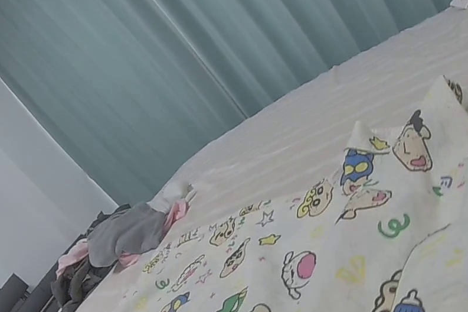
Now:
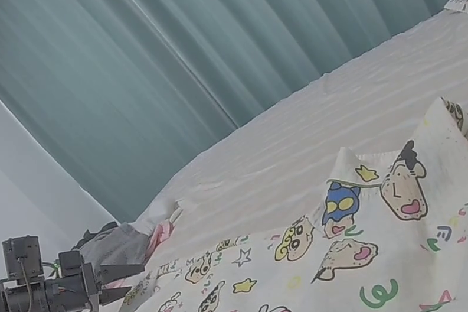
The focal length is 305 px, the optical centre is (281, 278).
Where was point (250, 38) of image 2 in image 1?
[260, 30]
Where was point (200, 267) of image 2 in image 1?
[223, 231]
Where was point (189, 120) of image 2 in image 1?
[197, 103]
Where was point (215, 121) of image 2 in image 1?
[222, 106]
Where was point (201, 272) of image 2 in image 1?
[225, 236]
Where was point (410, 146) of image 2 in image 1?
[417, 114]
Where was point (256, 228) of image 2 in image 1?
[277, 194]
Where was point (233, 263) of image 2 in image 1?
[256, 224]
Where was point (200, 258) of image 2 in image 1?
[224, 223]
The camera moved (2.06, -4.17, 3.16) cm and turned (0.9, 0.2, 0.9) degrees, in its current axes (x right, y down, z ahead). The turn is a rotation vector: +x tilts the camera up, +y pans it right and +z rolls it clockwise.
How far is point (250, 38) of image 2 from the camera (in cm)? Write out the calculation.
Same point in image 1: (260, 30)
Lens distortion: too large to triangulate
Estimated depth ≈ 123.4 cm
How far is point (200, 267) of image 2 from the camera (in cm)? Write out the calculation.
Same point in image 1: (223, 231)
Lens distortion: small
Corrected for the turn = (223, 231) rotated by (-0.9, -0.2, -0.9) degrees = (221, 237)
Shift in y = 237 − 267 = -30 px
Pixels from centre = 237 − 278 = -41 px
Depth = (focal length × move down − pixels from centre × move ahead) / shift = (305 × (-4.17) − (-41) × 3.16) / (-30) = (-1271.85 − (-129.56)) / (-30) = -1142.29 / (-30) = 38.1 cm
